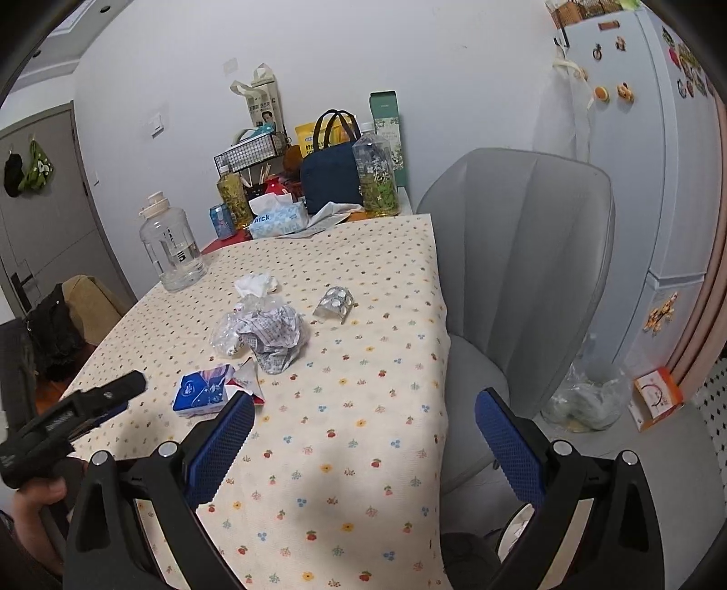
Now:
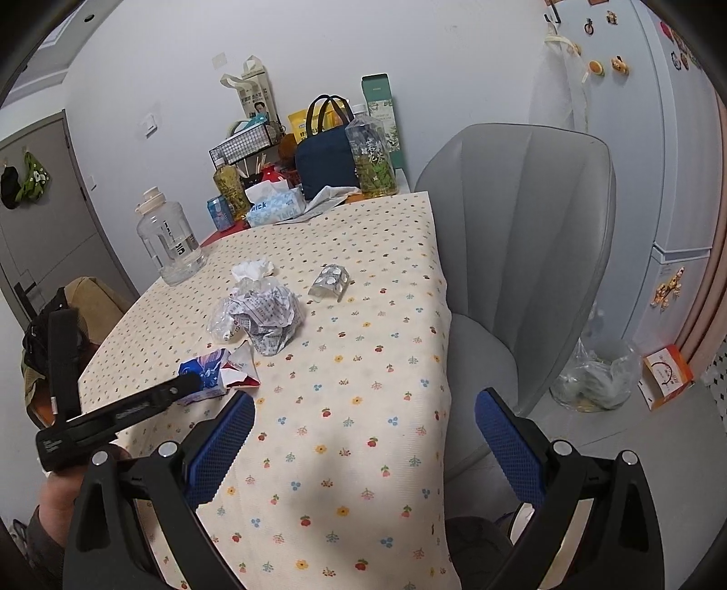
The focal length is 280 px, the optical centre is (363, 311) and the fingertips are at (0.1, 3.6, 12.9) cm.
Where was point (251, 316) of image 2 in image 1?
[258, 336]
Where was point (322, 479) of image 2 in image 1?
[328, 497]
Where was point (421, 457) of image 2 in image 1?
[421, 478]
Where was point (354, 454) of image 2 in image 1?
[359, 474]
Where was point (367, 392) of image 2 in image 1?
[371, 415]
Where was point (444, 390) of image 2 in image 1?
[442, 415]
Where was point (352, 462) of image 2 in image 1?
[356, 481]
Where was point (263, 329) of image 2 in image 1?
[269, 348]
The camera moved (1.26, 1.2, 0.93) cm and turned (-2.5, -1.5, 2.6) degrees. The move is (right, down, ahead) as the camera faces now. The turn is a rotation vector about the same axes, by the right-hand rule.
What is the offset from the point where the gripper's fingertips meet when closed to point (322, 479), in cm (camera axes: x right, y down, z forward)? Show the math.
Match in image 1: (328, 497)
Lens distortion: too large to triangulate
Depth by eye ≈ 16.3 cm
Right of the camera ≈ -2.8 cm
Down from the camera ≈ 11.4 cm
Offset = (right, down, depth) − fingertips = (-2.8, 11.4, 16.3) − (0.1, 3.6, 12.9) = (-2.9, 7.8, 3.4) cm
Would the fingertips close on that exact spot? no
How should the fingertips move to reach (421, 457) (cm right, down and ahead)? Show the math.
Match in image 1: (421, 478)
Lens distortion: too large to triangulate
Depth by eye ≈ 16.5 cm
Right of the camera ≈ 3.9 cm
Down from the camera ≈ 9.7 cm
Offset = (right, down, depth) − fingertips = (3.9, 9.7, 16.5) − (0.1, 3.6, 12.9) = (3.8, 6.1, 3.6) cm
Would the fingertips close on that exact spot? no
